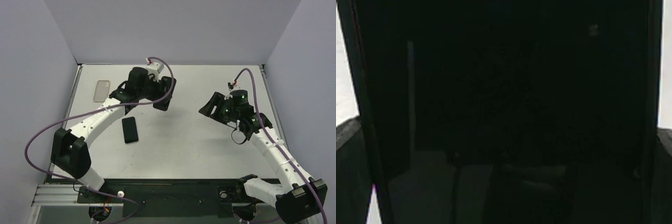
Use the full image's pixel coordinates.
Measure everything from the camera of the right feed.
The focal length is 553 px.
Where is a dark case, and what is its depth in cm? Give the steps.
Pixel: (499, 13)
Endpoints: (357, 94), (657, 76)
Size in pixels = sqrt((657 - 357)^2 + (94 - 76)^2) = 301 px
True size: about 7.3 cm
Depth = focal length * true size / size in pixels = 553 * 7.3 / 301 = 13.4 cm
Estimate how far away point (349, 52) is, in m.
0.130
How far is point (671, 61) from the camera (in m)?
0.396
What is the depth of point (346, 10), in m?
0.125
